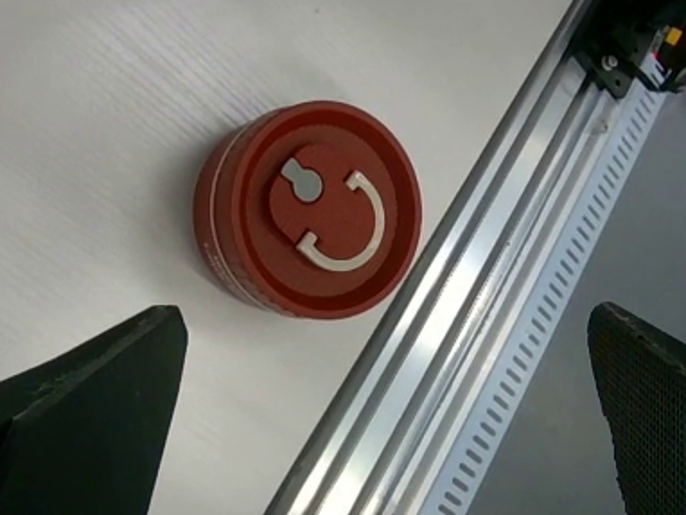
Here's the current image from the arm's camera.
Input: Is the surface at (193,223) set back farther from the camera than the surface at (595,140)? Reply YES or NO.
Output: NO.
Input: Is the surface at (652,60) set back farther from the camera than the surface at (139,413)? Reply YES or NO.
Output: YES.
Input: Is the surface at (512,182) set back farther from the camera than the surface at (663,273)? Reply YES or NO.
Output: NO.
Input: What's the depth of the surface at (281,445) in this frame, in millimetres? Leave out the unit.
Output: 423
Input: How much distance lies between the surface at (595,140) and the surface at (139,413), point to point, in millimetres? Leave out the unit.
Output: 517
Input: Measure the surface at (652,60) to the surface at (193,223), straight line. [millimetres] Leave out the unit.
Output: 437
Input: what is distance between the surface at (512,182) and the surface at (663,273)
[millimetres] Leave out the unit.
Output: 197
